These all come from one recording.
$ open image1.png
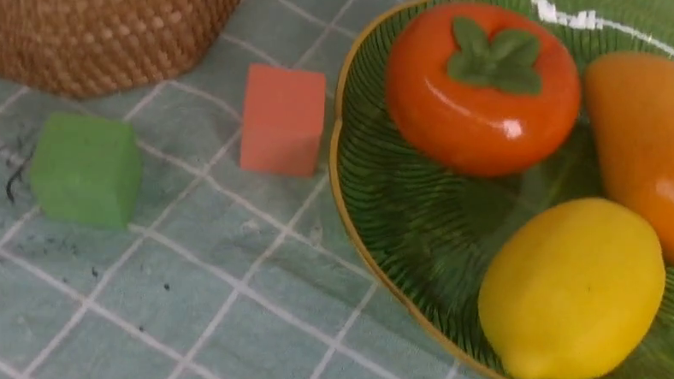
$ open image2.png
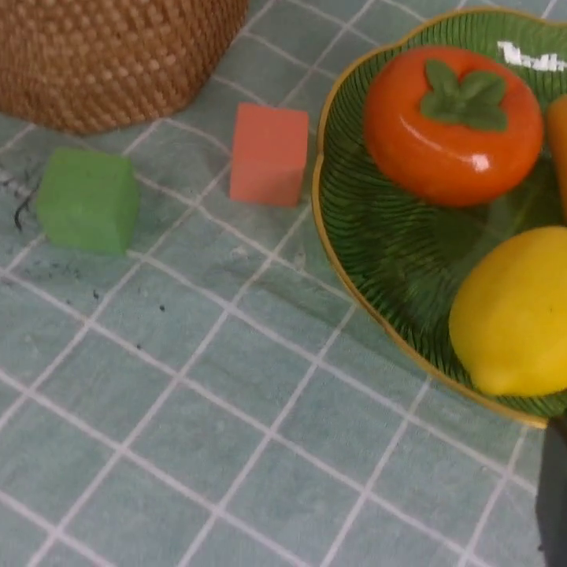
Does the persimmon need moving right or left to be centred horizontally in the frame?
left
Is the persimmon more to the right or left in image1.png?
right
